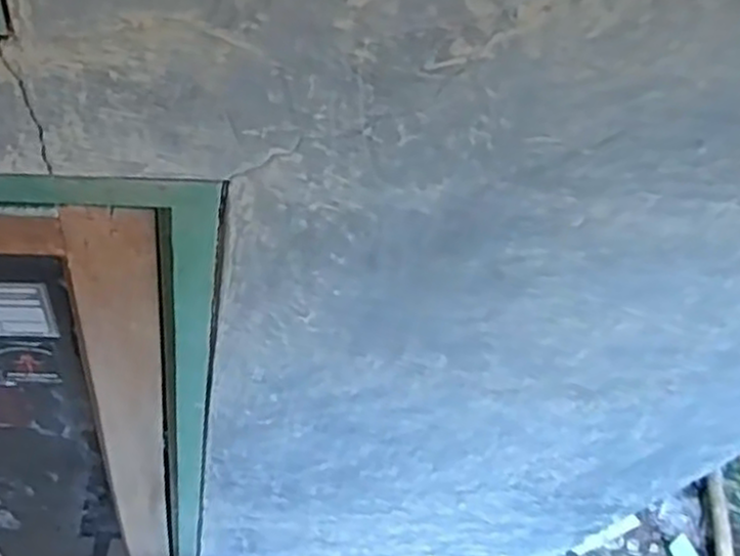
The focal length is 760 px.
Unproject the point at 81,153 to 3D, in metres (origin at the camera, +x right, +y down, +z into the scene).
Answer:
(-0.169, -0.074, 0.423)

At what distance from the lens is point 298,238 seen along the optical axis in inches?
20.59

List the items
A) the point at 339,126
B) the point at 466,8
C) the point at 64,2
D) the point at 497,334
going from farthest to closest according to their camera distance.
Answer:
the point at 497,334 > the point at 339,126 > the point at 466,8 > the point at 64,2

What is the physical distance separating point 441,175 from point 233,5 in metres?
0.18

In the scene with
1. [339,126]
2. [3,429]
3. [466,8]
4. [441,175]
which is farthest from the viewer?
[3,429]

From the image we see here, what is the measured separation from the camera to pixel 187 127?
41.8 cm

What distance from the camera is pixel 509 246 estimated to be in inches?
21.86

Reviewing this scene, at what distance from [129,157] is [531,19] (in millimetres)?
225

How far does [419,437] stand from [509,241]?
0.36 metres

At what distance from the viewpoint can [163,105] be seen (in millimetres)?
400

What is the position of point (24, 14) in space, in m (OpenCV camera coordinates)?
(-0.165, -0.128, 0.335)

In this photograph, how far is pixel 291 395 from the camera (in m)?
0.74

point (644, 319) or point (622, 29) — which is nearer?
point (622, 29)

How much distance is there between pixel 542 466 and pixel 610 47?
0.64 metres

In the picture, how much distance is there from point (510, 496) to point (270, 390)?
1.407 feet

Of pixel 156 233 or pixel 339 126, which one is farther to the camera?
pixel 156 233

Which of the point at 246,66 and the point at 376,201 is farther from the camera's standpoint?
the point at 376,201

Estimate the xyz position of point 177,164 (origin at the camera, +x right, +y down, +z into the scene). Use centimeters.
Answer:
(-11.4, -6.8, 44.3)

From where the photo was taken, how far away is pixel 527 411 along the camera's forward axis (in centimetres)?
80.8

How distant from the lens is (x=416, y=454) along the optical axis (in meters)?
0.89

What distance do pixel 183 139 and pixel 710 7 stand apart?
26.3 centimetres

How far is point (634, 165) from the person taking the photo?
495mm

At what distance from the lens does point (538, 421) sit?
0.83m
